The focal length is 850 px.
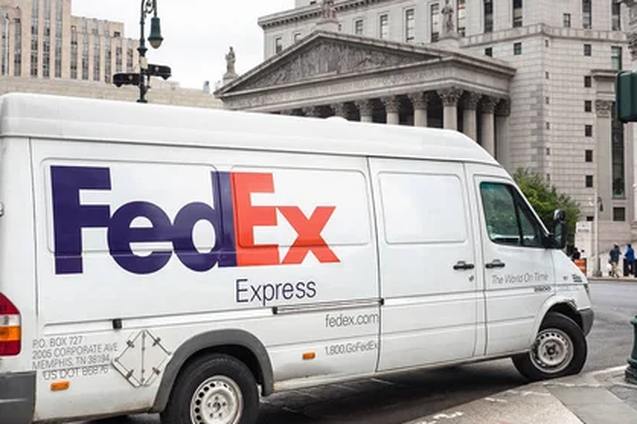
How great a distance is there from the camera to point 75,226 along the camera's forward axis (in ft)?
19.8

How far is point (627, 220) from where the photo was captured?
257 feet

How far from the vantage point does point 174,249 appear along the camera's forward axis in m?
6.51

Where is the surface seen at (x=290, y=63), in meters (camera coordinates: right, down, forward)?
(-2.60, -13.71, 77.91)

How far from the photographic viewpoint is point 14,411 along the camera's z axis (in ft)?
18.8

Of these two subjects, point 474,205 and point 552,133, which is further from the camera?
point 552,133

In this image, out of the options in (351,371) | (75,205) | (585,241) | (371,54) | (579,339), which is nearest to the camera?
(75,205)

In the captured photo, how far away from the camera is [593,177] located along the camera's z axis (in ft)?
253

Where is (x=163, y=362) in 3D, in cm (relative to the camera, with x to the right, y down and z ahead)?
(-116, 113, 638)

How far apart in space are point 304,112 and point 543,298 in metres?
68.9

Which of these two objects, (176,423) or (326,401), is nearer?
(176,423)

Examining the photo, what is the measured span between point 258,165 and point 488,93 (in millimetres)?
68978

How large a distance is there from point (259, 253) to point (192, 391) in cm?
123

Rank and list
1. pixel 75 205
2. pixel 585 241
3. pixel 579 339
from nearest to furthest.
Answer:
pixel 75 205, pixel 579 339, pixel 585 241

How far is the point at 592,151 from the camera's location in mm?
77358

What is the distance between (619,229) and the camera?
230ft

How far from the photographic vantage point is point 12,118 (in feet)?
19.5

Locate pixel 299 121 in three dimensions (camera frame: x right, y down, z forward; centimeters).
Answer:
(-17, -80, 743)

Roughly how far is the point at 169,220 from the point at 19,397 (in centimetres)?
168

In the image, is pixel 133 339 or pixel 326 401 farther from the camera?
pixel 326 401

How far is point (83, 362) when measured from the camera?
6011 millimetres

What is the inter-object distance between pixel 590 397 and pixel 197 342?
4015mm

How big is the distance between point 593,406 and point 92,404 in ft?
14.9
